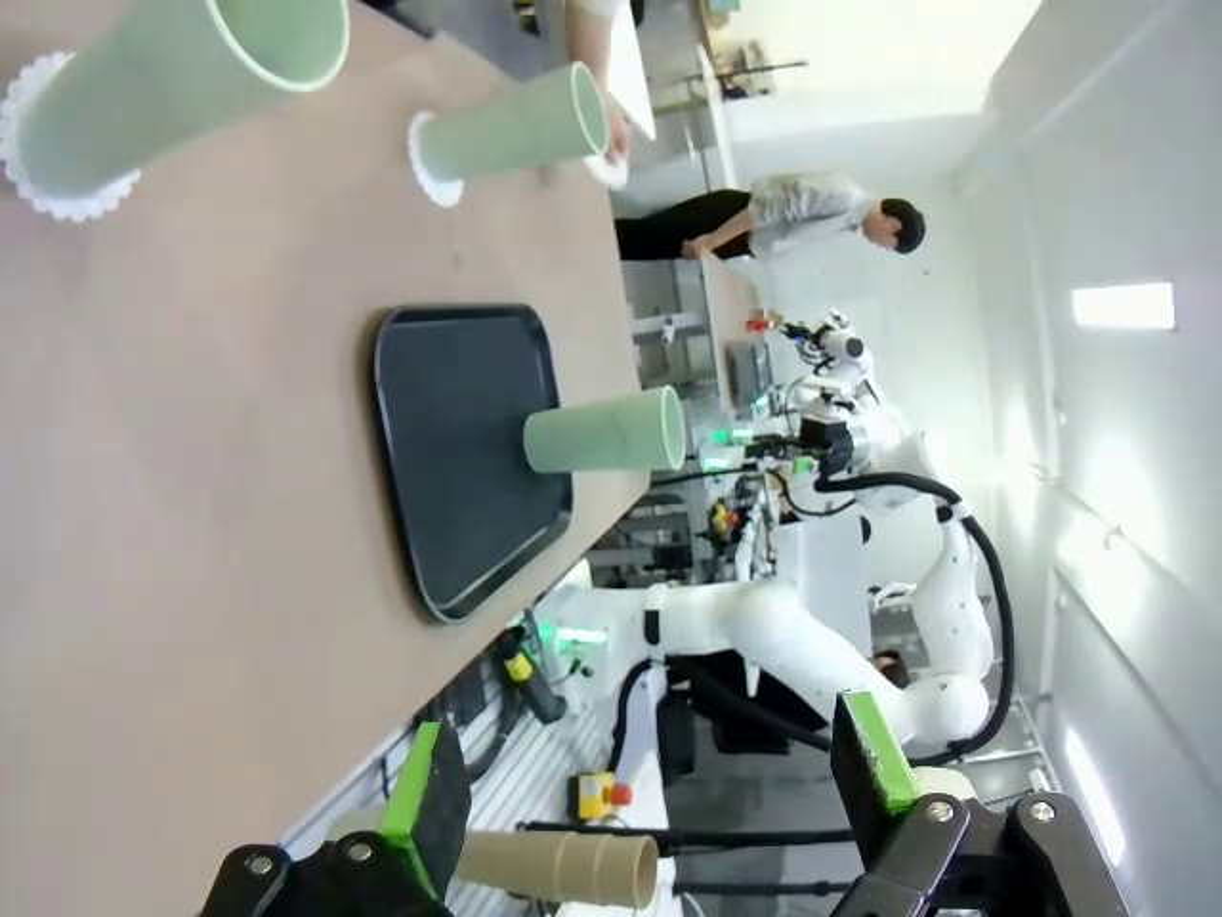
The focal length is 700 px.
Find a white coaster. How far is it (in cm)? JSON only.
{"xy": [107, 201], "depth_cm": 27.8}
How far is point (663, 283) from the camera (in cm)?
426.0
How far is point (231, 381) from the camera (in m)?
0.369
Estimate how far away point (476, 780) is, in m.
0.834
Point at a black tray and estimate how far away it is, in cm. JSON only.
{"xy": [461, 373], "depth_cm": 63.3}
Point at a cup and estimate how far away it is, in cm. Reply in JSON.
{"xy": [634, 430], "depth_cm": 68.8}
